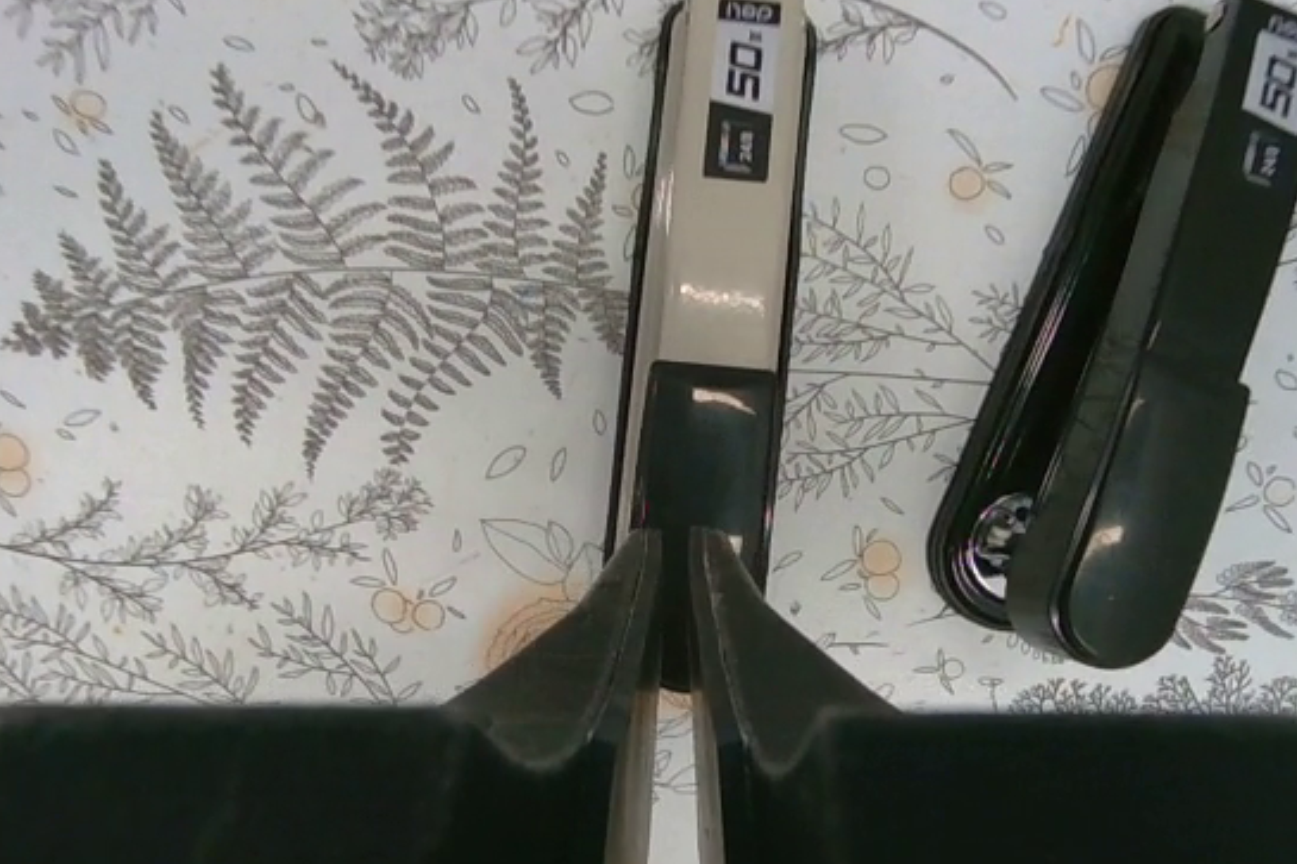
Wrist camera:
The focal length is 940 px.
Estimate the actual length of the stapler at 1076,512.
142 millimeters
